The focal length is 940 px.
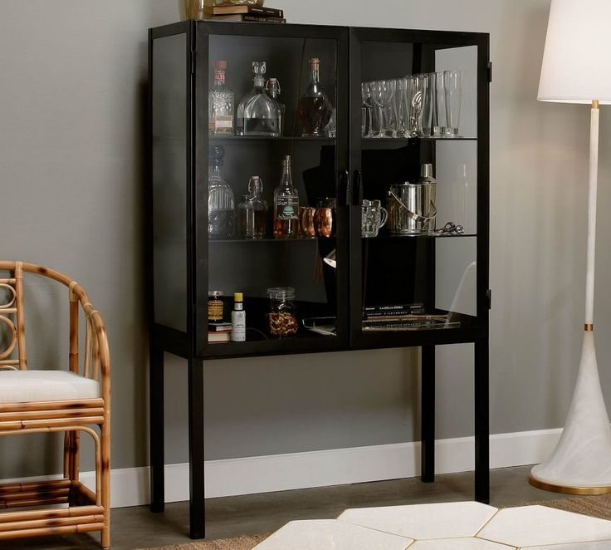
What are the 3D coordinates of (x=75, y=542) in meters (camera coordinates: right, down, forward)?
(-0.68, 0.79, 2.79)

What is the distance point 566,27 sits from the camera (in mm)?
3230

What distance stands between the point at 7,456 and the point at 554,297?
82.7 inches

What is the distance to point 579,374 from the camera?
342 cm

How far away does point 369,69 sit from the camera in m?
2.98

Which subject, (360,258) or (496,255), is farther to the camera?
(496,255)

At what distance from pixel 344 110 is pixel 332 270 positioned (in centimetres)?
50

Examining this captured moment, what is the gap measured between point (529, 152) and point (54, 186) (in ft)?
5.82

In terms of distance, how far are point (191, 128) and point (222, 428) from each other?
109 centimetres

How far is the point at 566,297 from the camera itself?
372 centimetres

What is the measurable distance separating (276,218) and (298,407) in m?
0.78

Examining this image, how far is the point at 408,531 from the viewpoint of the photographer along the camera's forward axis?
1.67m

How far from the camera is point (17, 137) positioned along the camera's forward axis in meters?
2.94

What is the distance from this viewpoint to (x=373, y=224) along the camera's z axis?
3.05 meters

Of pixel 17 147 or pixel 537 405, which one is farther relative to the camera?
pixel 537 405

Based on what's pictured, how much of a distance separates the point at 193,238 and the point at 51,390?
1.96ft

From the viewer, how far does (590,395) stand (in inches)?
133

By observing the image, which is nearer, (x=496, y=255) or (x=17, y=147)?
(x=17, y=147)

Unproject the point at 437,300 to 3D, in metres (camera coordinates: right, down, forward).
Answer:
(0.44, 0.08, 3.14)

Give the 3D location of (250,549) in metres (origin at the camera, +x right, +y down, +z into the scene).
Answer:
(-0.16, 0.78, 2.69)

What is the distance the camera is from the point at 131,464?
3172 millimetres
